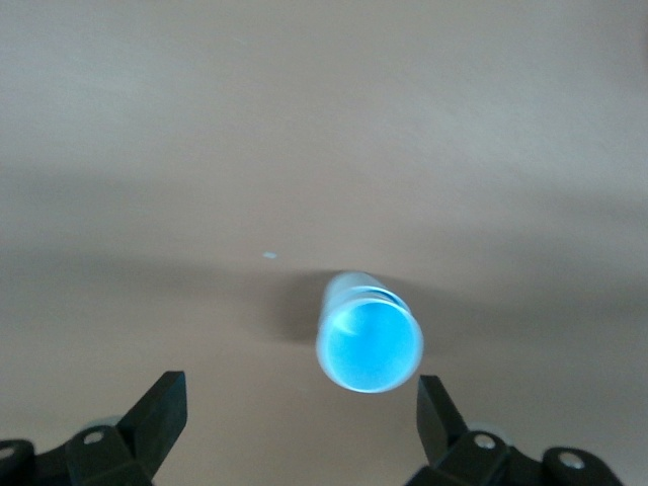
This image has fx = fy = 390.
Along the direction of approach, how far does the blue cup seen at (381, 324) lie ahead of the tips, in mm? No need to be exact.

Approx. 213 mm.

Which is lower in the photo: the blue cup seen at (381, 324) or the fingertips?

The fingertips.

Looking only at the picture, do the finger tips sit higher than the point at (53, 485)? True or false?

True.

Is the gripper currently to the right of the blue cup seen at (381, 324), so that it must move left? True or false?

False.

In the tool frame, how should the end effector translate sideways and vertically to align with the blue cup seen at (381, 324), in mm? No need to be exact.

Right: 62 mm; down: 31 mm.

